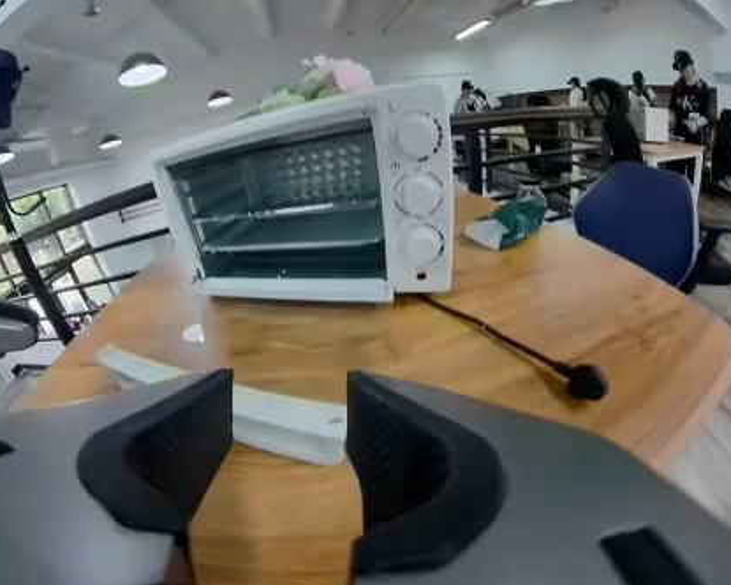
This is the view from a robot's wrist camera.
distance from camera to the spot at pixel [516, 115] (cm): 102
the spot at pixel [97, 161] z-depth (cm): 317
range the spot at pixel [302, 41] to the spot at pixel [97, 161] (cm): 493
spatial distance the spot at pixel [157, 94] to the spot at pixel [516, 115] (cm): 585
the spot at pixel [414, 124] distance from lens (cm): 24
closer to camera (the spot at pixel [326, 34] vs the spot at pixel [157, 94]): spot at pixel [157, 94]
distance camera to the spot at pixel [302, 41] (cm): 369
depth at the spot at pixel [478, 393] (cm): 25
